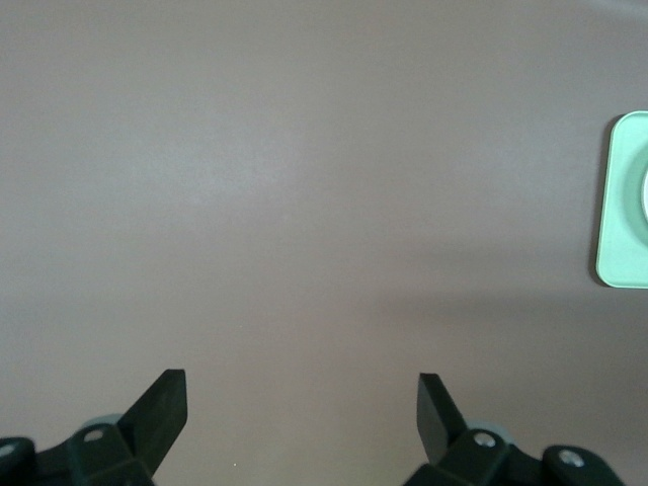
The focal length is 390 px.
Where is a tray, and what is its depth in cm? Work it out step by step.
Position in the image: (623, 203)
Opposite edges: (621, 116), (621, 288)
Apparent span = 288 − 116 = 172 px
Actual span ≈ 26.0 cm
Distance from the camera = focal length × actual span / apparent span = 390 × 26.0 / 172 = 59.0 cm
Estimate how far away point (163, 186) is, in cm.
62.6
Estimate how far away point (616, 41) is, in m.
0.579
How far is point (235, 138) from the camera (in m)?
0.614
